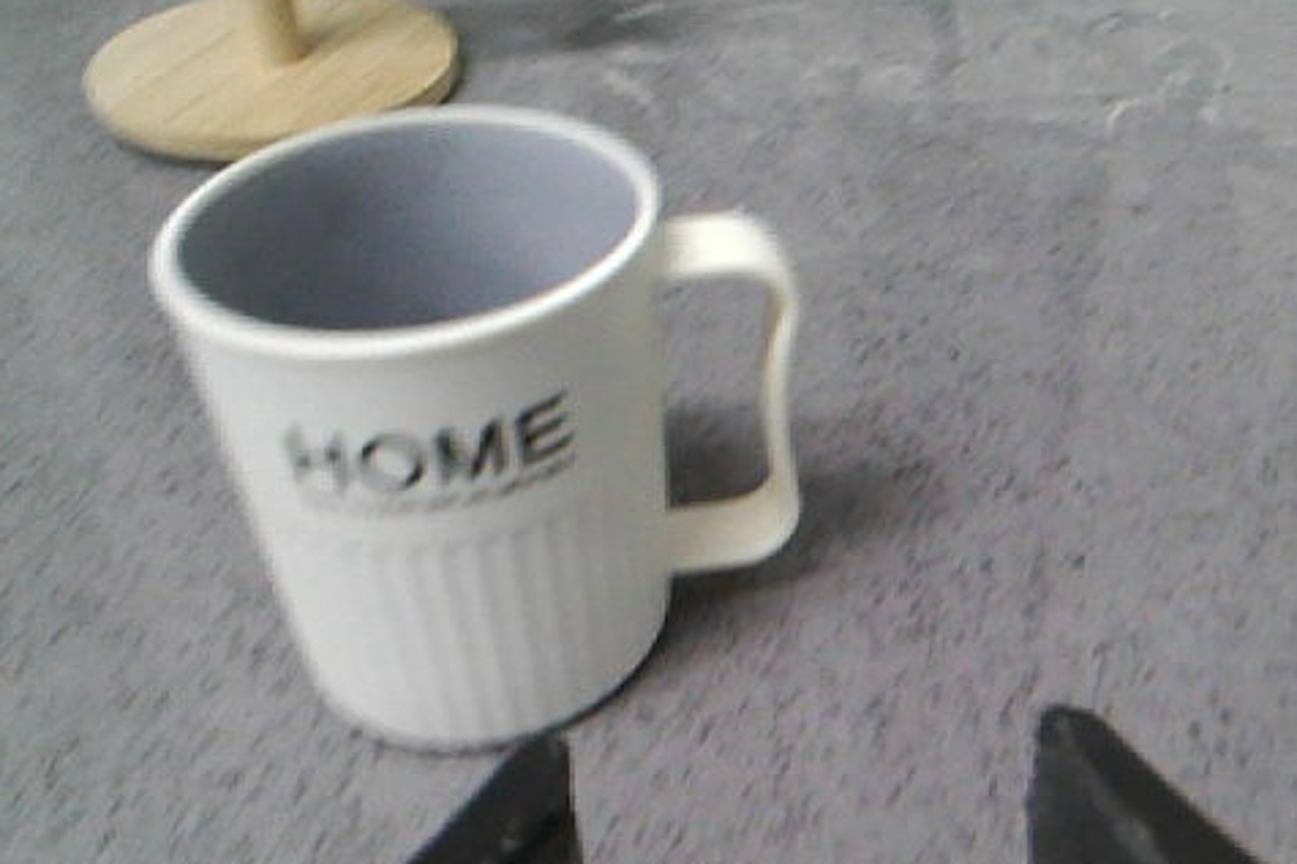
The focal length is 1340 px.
- narrower than 0.064 m, the cup at (407, 298)? Reply YES or NO.
- NO
